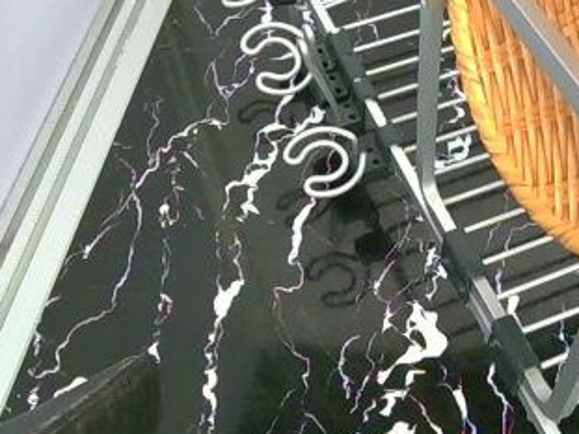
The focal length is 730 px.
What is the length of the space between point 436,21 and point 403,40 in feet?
0.87

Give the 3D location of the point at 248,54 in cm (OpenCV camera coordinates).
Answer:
(-3.0, -12.4, 58.2)

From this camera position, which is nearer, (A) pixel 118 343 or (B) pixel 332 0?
(A) pixel 118 343

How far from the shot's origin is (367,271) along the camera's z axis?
45.8 centimetres

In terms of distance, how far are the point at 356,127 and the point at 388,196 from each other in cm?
5.8

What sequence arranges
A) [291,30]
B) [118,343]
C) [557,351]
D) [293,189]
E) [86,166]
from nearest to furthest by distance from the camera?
[557,351], [118,343], [293,189], [86,166], [291,30]

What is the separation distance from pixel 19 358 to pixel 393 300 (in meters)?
0.23

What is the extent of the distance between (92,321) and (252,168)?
14.8 centimetres

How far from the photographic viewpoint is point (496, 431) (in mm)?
388

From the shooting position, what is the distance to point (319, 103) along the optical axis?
1.772ft

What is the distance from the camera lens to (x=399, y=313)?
439 millimetres

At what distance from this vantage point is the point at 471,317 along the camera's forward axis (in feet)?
1.41

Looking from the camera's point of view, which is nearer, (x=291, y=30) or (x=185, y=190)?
(x=185, y=190)

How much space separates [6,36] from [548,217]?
0.45m

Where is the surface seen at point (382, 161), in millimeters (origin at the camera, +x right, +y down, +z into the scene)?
(57, -34, 447)

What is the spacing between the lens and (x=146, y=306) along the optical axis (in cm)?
46.2

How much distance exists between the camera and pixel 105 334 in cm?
45.4

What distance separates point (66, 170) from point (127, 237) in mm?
92

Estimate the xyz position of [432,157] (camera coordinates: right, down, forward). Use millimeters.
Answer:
(76, -31, 381)

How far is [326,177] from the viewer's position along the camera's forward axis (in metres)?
0.49

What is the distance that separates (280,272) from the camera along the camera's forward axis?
0.47 m

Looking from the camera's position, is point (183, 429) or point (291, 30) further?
point (291, 30)

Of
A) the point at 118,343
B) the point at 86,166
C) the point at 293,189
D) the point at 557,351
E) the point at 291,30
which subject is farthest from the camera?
the point at 291,30
